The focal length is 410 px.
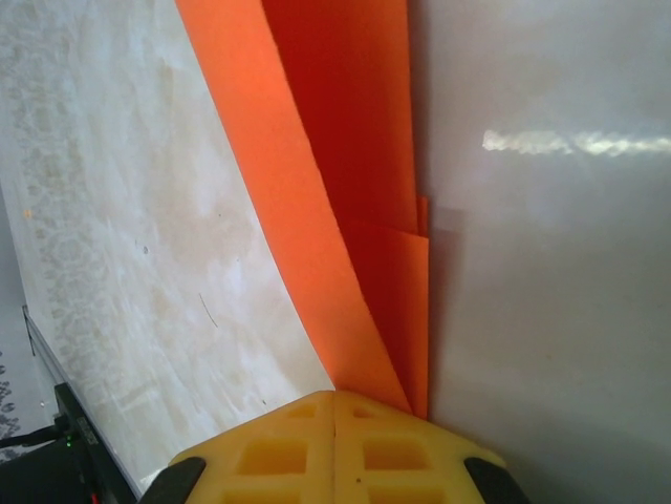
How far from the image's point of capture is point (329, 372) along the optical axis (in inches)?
3.61

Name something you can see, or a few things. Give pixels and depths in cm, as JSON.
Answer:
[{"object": "folded orange layers", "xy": [336, 179], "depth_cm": 7.2}]

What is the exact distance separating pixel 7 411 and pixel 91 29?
625 mm

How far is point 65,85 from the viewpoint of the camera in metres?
0.205

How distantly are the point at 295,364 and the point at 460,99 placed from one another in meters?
0.075

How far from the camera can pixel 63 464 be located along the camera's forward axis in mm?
325

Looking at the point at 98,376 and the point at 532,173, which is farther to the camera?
the point at 98,376

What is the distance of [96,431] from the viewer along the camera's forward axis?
0.327m

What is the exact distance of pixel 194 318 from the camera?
0.147m

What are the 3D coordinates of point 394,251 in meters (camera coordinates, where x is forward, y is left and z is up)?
(0.072, -0.010, 0.001)

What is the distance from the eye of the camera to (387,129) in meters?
0.069

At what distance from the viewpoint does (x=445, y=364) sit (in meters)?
0.073

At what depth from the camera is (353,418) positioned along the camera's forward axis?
0.076m

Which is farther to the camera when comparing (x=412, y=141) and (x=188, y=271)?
(x=188, y=271)

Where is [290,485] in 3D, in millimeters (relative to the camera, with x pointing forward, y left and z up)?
(57, 6, -32)

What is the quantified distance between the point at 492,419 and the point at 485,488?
0.015 m

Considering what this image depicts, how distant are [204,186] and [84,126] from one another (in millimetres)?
117

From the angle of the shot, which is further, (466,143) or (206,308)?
(206,308)
